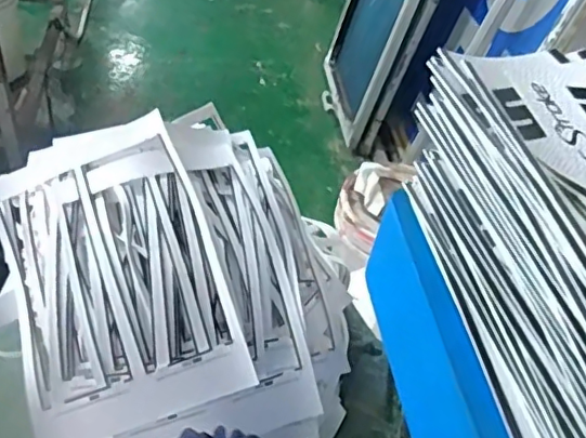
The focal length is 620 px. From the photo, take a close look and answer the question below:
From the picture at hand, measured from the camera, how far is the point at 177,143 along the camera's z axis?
2.535 ft

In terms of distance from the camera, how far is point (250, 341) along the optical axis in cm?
70.5

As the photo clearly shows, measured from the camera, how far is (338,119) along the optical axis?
234.1 centimetres

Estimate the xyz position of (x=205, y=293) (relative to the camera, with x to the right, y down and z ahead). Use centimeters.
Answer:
(-10.0, 8.5, 70.2)

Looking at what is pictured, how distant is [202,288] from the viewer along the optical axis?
703 mm

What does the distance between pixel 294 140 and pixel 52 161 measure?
1.573 m

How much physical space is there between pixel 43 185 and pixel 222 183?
0.718ft

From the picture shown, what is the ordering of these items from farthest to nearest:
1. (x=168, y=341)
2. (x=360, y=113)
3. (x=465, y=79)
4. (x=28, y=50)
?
(x=28, y=50) > (x=360, y=113) > (x=168, y=341) > (x=465, y=79)

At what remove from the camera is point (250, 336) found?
2.321 feet

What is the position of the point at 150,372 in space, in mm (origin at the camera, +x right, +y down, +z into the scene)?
(-152, 164, 653)

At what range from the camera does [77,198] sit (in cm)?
72.8

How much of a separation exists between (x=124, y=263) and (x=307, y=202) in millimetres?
1521

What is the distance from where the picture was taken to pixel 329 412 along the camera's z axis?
0.816 m

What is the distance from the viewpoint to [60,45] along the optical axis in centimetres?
230.4

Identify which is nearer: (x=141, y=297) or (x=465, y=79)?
(x=465, y=79)

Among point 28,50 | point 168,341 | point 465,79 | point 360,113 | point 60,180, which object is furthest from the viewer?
point 28,50

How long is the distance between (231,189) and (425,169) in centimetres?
36.3

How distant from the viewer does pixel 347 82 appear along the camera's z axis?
2.331m

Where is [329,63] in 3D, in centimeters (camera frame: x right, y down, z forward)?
(15.0, -64.1, 255.2)

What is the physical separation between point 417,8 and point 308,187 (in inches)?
26.94

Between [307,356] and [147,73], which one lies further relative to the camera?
[147,73]

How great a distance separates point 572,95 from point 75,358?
534mm
